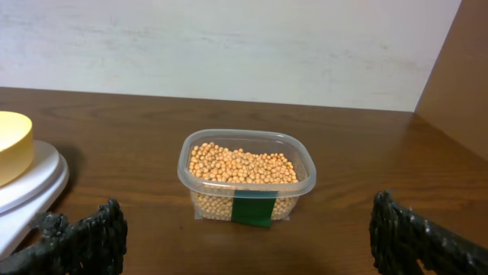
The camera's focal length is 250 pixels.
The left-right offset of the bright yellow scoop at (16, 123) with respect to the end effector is 27 cm left.
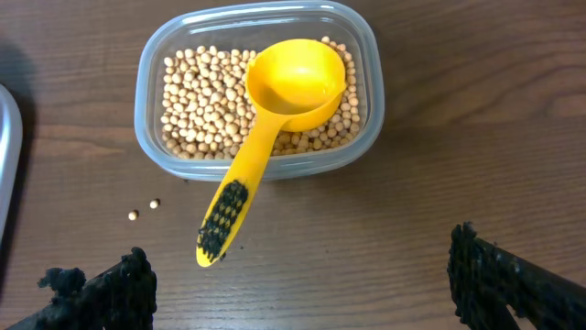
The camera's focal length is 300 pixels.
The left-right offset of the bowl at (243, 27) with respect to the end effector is 3 cm left.
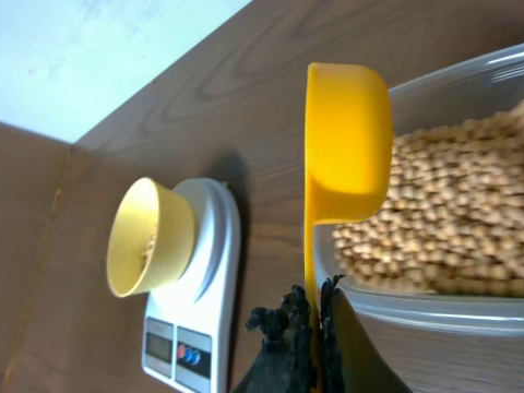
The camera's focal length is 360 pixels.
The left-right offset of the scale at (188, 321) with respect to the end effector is 12 cm left.
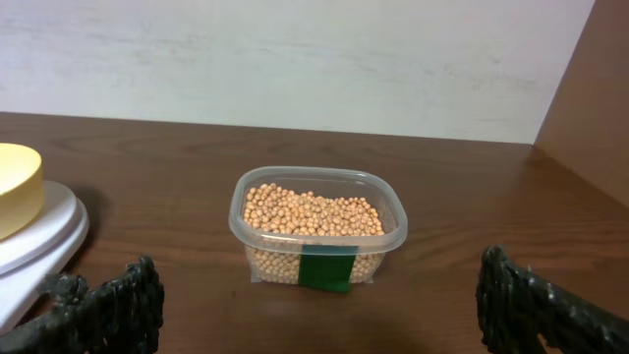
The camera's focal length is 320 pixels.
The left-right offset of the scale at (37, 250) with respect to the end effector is 23 cm left.
